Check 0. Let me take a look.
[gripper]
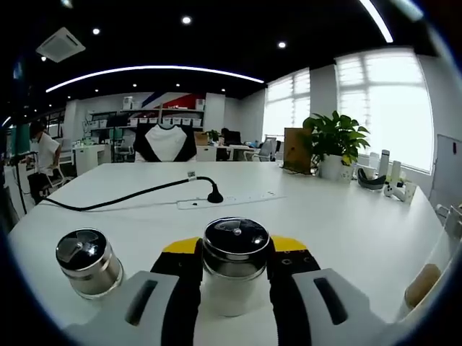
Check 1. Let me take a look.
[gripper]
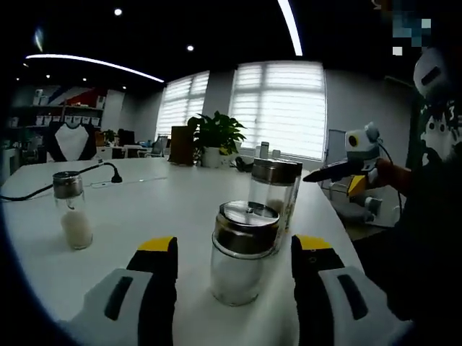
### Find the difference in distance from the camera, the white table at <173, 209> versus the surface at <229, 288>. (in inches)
7.1 inches

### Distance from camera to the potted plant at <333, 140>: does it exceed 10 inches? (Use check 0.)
yes

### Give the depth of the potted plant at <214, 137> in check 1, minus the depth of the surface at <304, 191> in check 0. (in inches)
17.0 inches

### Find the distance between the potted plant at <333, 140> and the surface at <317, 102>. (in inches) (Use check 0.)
89.0 inches

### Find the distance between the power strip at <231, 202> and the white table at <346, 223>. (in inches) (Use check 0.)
10.8 inches

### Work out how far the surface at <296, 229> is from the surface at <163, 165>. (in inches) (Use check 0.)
27.7 inches

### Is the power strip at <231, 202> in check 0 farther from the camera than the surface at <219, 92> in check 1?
no

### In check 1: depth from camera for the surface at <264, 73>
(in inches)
92.3 inches

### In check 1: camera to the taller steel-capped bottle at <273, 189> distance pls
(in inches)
6.2 inches

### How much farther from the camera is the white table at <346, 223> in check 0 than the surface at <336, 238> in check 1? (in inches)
1.6 inches

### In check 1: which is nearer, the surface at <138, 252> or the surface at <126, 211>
the surface at <138, 252>

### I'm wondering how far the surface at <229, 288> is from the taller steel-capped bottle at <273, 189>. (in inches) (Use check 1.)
4.2 inches

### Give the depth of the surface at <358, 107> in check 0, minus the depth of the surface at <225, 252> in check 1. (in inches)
59.6 inches

